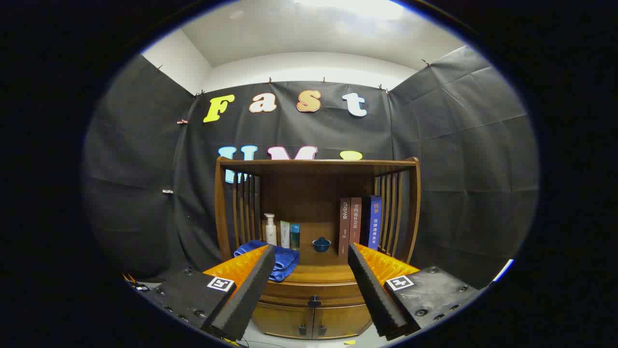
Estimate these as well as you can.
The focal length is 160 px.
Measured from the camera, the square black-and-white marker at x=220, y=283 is 5.6 cm away.
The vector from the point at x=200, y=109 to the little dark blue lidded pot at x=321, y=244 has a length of 165.1 cm.
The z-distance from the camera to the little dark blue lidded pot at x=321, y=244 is 58.1 cm.
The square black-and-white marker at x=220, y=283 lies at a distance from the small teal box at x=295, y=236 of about 57.3 cm.
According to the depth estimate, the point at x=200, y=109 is 109.3 cm from the camera.
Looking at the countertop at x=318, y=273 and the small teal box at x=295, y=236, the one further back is the small teal box.
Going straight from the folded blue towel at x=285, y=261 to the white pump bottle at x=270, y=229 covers 21.3 cm.
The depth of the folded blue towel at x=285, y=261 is 40.5 cm.
